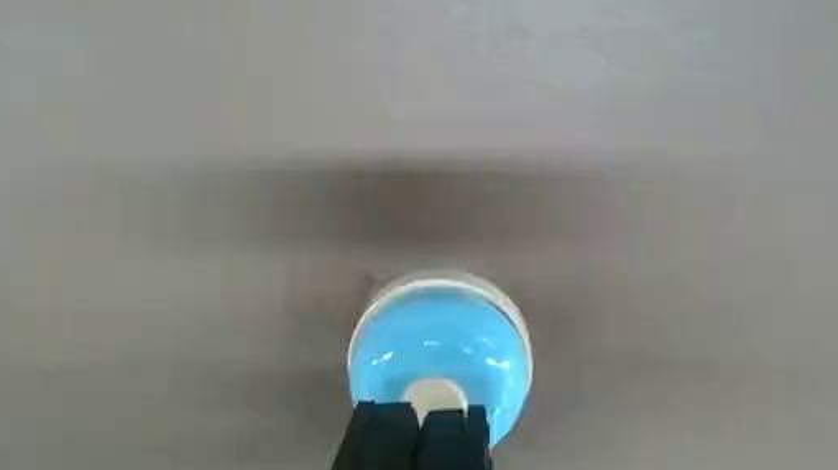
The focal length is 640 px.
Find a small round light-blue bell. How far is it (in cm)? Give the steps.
Location: (439, 345)
Opposite edges: (358, 324), (532, 375)
Apparent span = √((532 − 358)² + (375 − 324)²) = 181 px
Actual span ≈ 6.0 cm
Distance = focal length × actual span / apparent span = 640 × 6.0 / 181 = 21.2 cm
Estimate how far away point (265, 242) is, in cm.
21.9
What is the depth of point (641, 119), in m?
0.21
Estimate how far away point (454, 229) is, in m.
0.22
